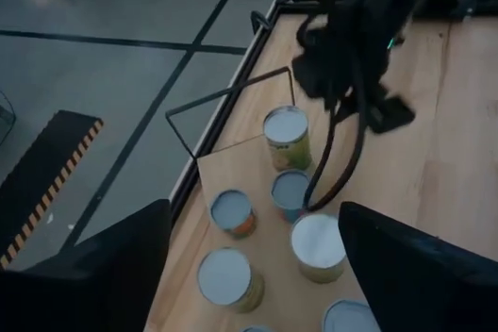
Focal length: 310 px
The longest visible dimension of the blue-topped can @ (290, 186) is 2.8 in.
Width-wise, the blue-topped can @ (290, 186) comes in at 1.9 in.
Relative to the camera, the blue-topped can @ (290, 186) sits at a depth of 17.7 in.
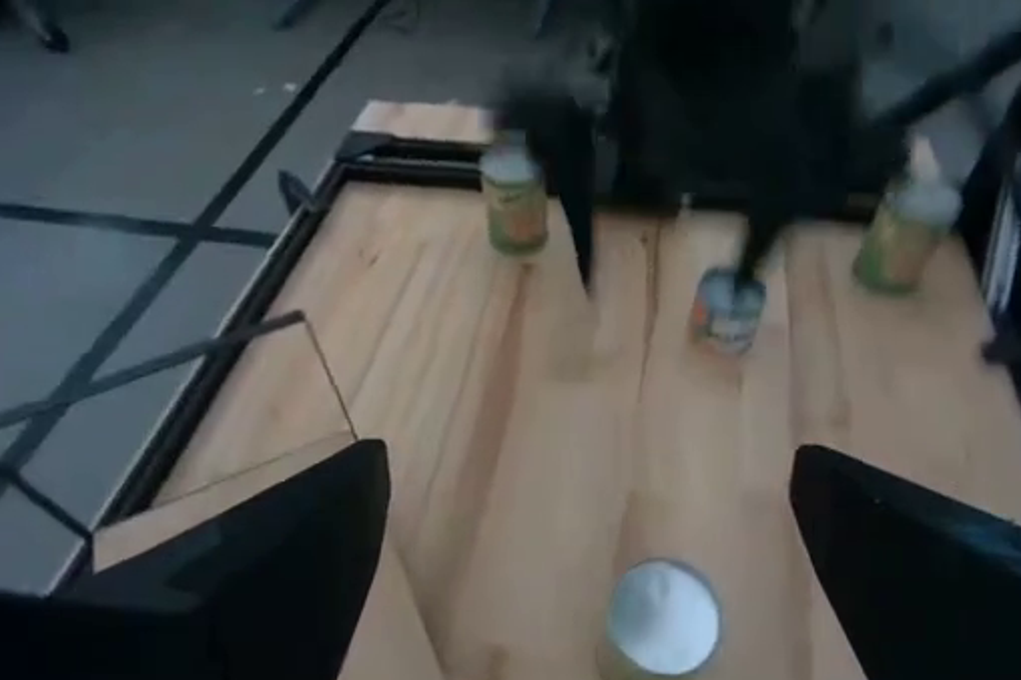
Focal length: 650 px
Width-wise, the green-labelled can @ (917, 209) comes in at 2.4 in.
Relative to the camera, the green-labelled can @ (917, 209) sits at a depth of 23.7 in.
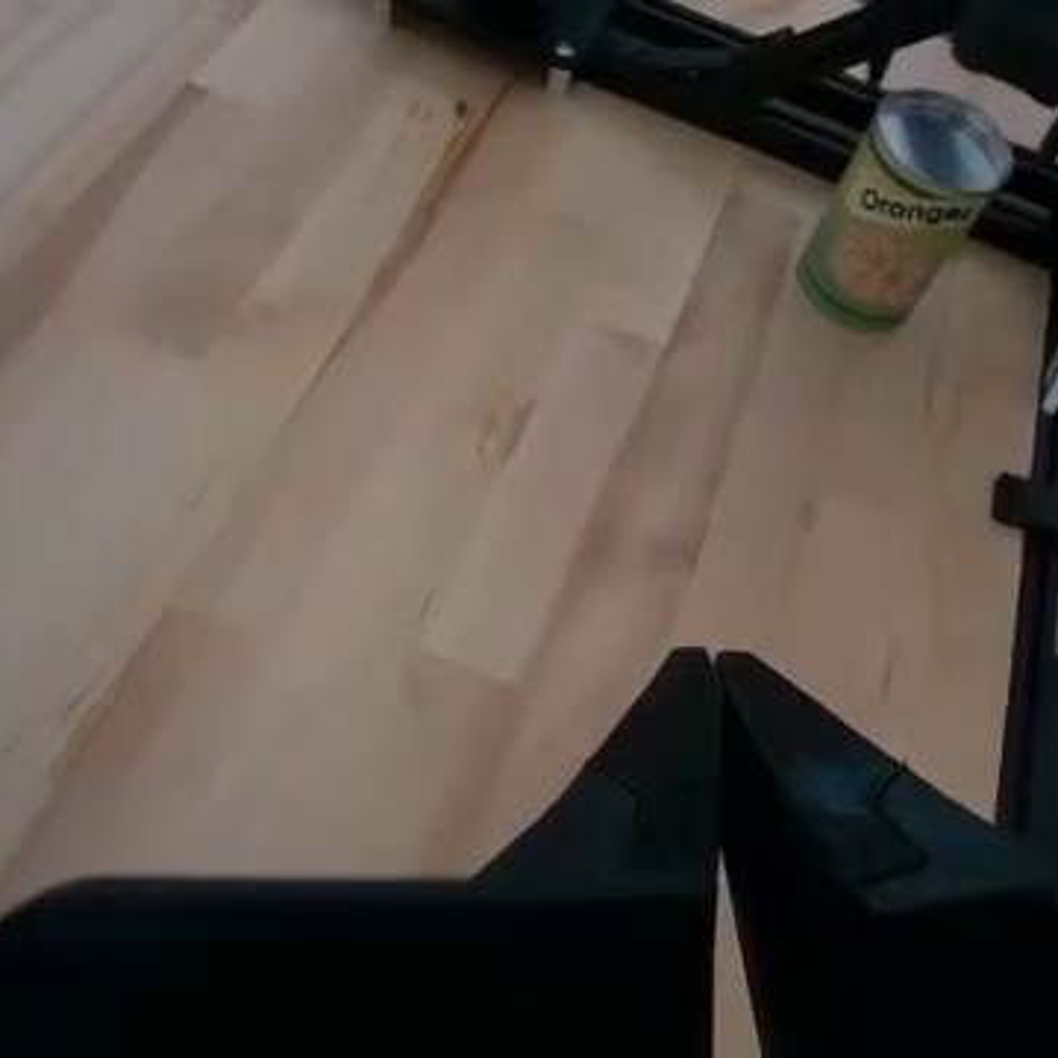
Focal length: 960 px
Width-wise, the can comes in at 2.5 in.
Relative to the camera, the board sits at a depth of 16.2 in.
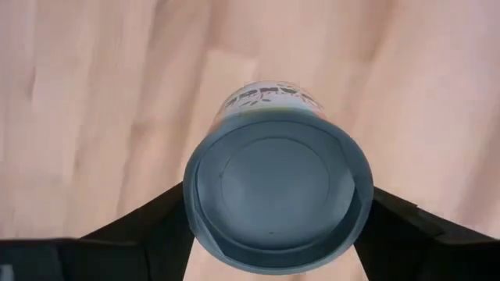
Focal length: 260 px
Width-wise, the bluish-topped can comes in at 2.4 in.
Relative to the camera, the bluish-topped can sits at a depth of 3.4 in.
